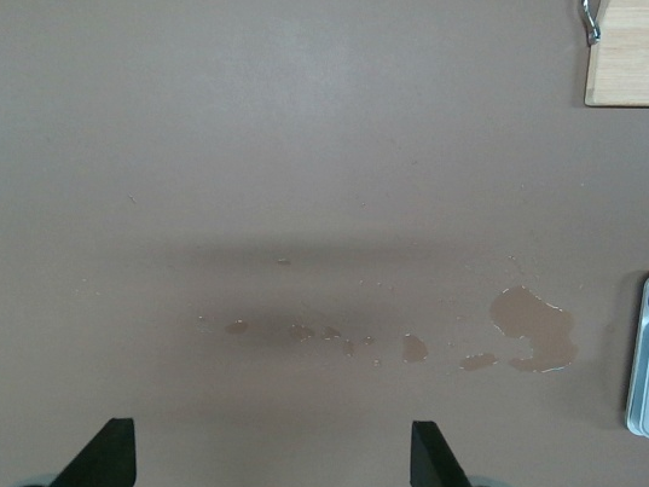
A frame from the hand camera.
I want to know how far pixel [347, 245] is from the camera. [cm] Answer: 52.6 centimetres.
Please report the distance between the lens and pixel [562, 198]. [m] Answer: 0.526 metres.
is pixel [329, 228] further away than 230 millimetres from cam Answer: Yes.
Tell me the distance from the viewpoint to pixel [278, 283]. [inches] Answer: 20.9 inches.
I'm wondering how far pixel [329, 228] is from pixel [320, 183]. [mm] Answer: 51 millimetres.
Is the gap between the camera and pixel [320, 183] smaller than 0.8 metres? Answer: Yes.
